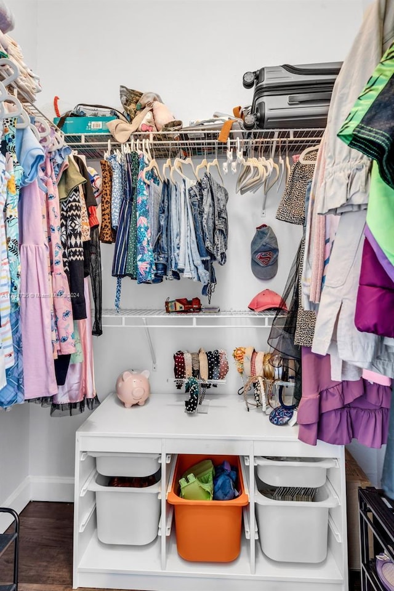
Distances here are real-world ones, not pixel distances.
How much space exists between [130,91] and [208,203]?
831 millimetres

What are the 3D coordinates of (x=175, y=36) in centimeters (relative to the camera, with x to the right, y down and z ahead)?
(-14, -160, 208)

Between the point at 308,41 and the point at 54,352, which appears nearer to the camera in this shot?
the point at 54,352

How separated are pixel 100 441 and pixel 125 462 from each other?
17 centimetres

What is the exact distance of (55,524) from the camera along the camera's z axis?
6.15 feet

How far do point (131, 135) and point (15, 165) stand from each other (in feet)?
2.71

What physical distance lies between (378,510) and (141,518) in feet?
3.34

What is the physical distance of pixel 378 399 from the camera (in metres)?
1.36

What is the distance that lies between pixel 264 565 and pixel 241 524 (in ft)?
0.72

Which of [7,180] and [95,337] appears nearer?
[7,180]

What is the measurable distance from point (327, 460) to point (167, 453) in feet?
2.39

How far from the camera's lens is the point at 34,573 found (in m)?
1.55

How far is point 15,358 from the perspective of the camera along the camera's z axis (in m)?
1.14

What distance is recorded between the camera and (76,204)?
147 cm

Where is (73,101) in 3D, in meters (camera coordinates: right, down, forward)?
(-0.78, -1.22, 2.12)

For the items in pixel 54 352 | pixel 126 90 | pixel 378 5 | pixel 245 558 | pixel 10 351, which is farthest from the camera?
pixel 126 90

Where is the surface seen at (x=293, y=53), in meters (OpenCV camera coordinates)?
(0.59, -1.46, 2.03)

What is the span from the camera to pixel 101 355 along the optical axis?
2.13 meters

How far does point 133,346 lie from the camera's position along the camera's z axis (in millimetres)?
2111

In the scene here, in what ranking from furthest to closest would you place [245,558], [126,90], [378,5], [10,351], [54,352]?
[126,90], [245,558], [54,352], [10,351], [378,5]

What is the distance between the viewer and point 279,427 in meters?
1.60

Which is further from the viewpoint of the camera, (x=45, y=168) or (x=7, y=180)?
(x=45, y=168)

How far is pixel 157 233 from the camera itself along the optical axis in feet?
5.57
